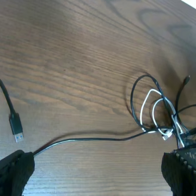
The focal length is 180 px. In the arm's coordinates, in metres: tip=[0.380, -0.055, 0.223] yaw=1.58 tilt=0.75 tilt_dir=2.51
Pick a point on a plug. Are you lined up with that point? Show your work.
Plug: at (17, 131)
Spot straight below the gripper: (31, 132)
Error right in the image ≈ -0.022 m
Error up in the image ≈ 0.002 m
Image right, in the arm's axes = (cos(yaw), sin(yaw)) = (cos(1.58), sin(1.58)) = (-0.009, 1.000)
Image up, in the arm's axes = (-sin(yaw), cos(yaw)) = (-1.000, -0.009)
Move = error right × image right + error up × image up = -0.022 × (-0.009, 1.000) + 0.002 × (-1.000, -0.009) = (-0.002, -0.022) m
New position = tip + move = (0.380, -0.055) + (-0.002, -0.022) = (0.378, -0.077) m
Length of the move = √((-0.002)² + (-0.022)²) = 0.022 m
Lined up (within 0.02 m)? 0.022 ≥ 0.02, so no
